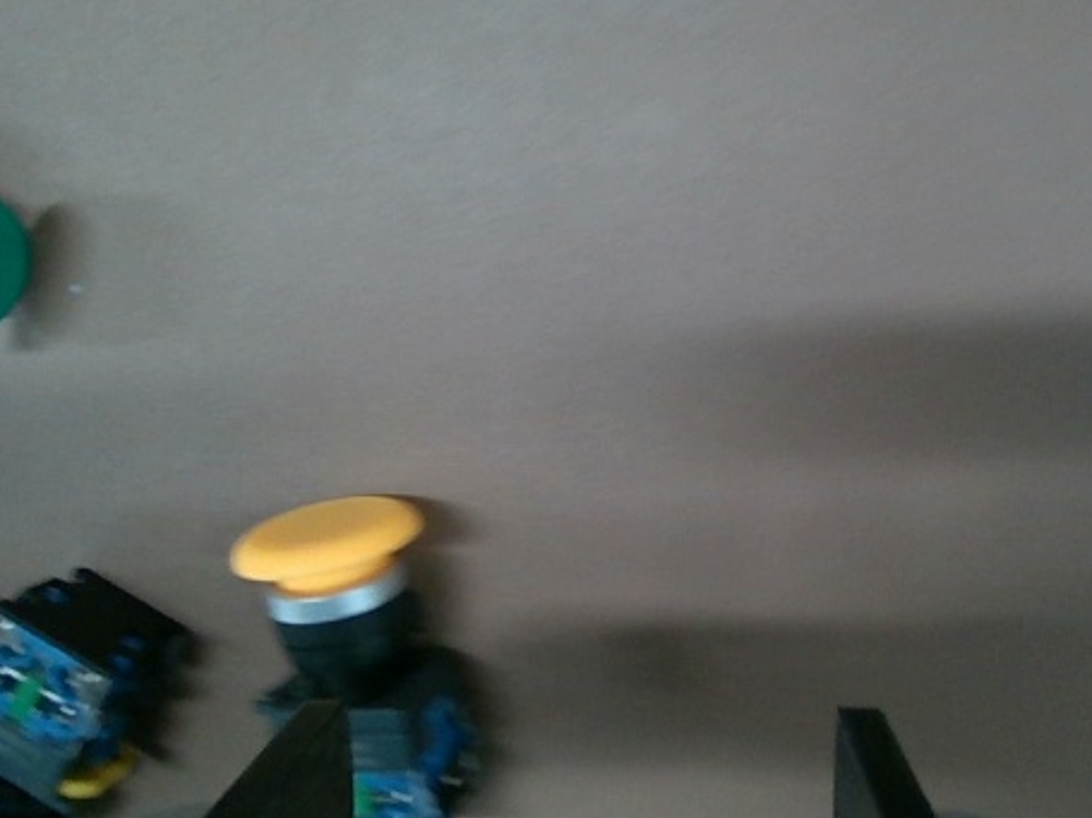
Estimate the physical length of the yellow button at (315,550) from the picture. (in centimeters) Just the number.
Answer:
3.9
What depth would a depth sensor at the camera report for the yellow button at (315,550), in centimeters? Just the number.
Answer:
19.4
